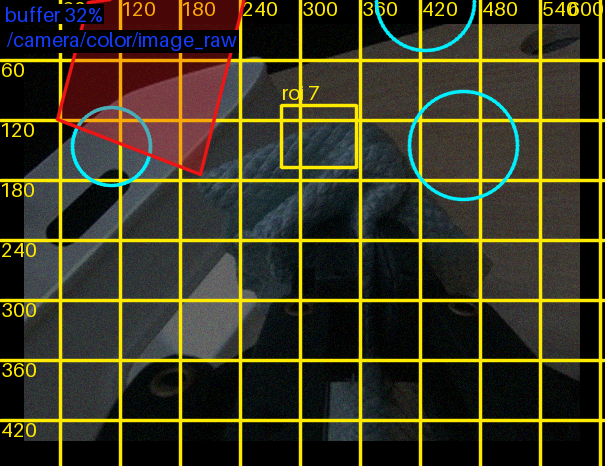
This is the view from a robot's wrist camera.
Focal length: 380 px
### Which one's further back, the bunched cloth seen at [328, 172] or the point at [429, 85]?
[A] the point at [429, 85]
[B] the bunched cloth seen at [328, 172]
[A] the point at [429, 85]

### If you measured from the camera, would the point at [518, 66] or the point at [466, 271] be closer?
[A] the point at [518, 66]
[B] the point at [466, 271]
[B] the point at [466, 271]

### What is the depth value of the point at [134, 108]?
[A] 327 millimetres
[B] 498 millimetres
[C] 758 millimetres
[A] 327 millimetres

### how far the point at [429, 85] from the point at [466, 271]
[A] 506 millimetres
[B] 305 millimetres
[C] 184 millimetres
[B] 305 millimetres

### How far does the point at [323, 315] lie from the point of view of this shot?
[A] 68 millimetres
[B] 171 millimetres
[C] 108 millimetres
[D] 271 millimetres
[A] 68 millimetres

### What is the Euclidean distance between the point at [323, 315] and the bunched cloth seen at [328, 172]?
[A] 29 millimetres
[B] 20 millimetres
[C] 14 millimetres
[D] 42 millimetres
[D] 42 millimetres

